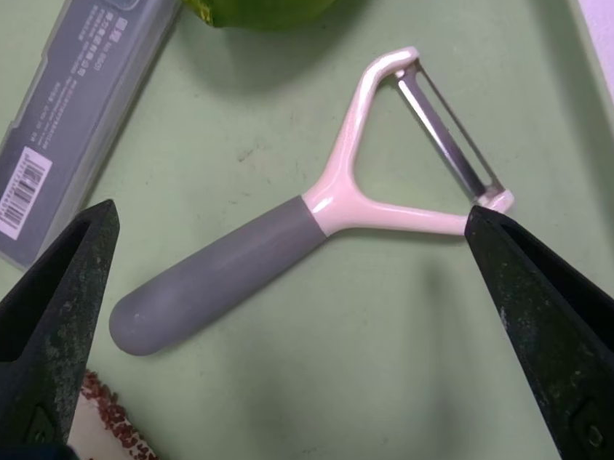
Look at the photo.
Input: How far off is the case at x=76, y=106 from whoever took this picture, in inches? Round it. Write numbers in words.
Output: Six inches.
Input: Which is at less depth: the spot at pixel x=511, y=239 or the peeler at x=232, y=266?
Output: The spot at pixel x=511, y=239.
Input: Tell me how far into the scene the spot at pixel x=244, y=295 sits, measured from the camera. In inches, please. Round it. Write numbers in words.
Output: Six inches.
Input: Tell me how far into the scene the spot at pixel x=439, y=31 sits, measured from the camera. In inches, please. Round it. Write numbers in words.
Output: Six inches.
